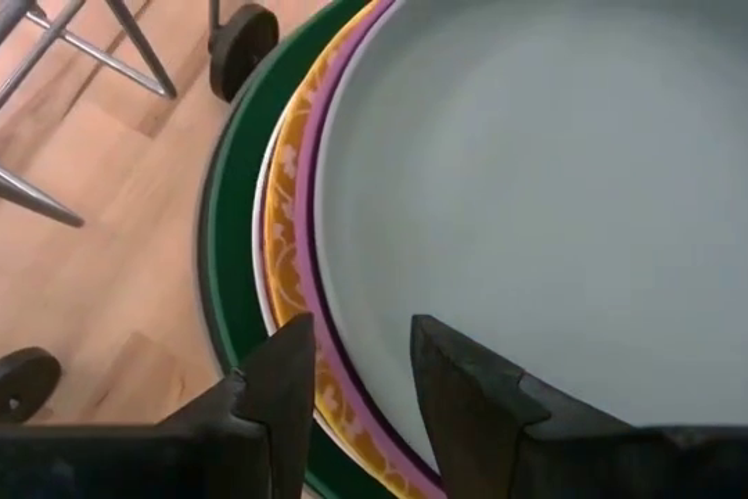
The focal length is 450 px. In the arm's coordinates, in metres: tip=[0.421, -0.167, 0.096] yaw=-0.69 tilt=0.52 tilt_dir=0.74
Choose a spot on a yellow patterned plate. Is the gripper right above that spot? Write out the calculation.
Yellow patterned plate: at (279, 230)
Spot straight below the gripper: (357, 331)
Gap right in the image ≈ -0.022 m
Gap up in the image ≈ 0.030 m
Image right, in the arm's axes = (cos(yaw), sin(yaw)) = (cos(-0.69), sin(-0.69)) = (0.771, -0.637)
Image up, in the arm's axes = (-sin(yaw), cos(yaw)) = (0.637, 0.771)
Move = gap right × image right + gap up × image up = -0.022 × (0.771, -0.637) + 0.030 × (0.637, 0.771) = (0.002, 0.037) m
New position = tip + move = (0.421, -0.167) + (0.002, 0.037) = (0.423, -0.130) m
Distance to move = √(0.002² + 0.037²) = 0.037 m
Lined up (within 0.02 m)? 0.037 ≥ 0.02, so no
